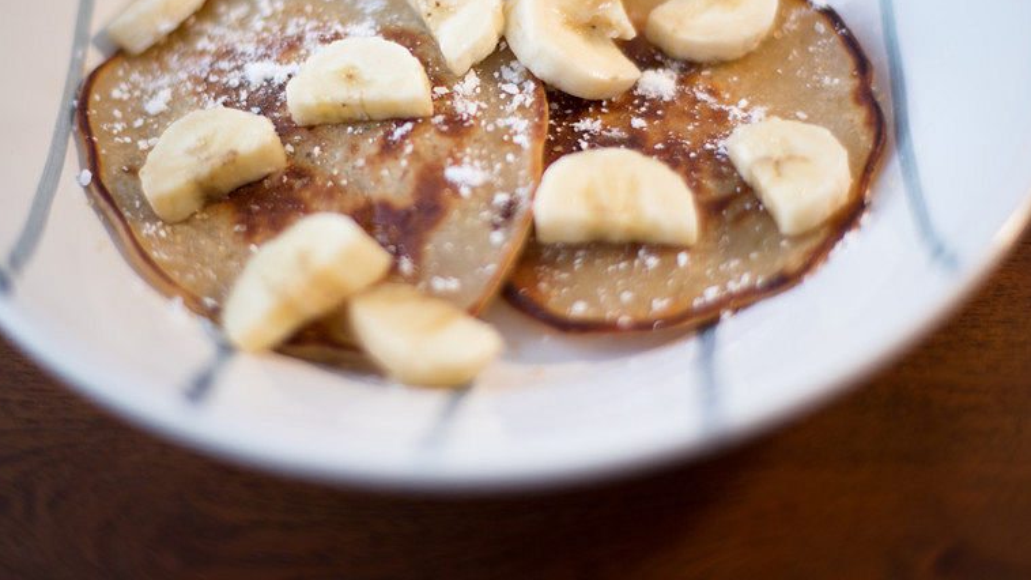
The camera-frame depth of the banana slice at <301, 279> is 0.259 meters.
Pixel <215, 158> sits 0.286 meters from the camera.
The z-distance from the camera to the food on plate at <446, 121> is 0.295 meters.
